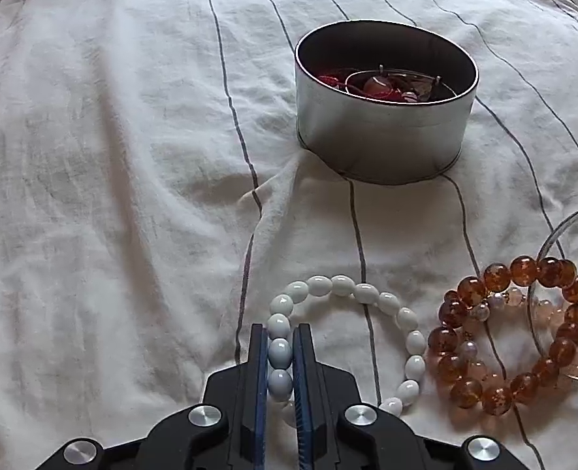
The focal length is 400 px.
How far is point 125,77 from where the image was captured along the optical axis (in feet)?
0.711

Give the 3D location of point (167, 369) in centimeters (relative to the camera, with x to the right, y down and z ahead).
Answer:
(-4.1, 4.6, 12.7)

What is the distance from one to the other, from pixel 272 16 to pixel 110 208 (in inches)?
8.99

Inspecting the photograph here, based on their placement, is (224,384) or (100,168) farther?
(100,168)

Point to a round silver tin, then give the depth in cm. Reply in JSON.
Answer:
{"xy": [385, 108], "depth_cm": 16.5}

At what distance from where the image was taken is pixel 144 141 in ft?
0.604

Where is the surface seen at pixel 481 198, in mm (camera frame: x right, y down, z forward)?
(96, -18, 185)

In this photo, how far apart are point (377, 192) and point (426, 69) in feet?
0.315

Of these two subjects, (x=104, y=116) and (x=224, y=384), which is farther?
(x=104, y=116)

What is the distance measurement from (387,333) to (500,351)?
0.159 feet

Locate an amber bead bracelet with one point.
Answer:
(512,333)

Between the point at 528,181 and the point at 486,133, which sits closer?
the point at 528,181

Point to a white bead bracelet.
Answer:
(363,293)

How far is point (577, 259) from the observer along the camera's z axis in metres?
0.168

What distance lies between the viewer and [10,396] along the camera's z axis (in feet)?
0.368

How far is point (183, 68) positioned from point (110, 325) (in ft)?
0.574

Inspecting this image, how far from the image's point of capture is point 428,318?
0.151 m

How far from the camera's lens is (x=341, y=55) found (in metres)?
0.225

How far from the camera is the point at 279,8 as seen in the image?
0.310 meters

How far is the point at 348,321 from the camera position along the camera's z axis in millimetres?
148
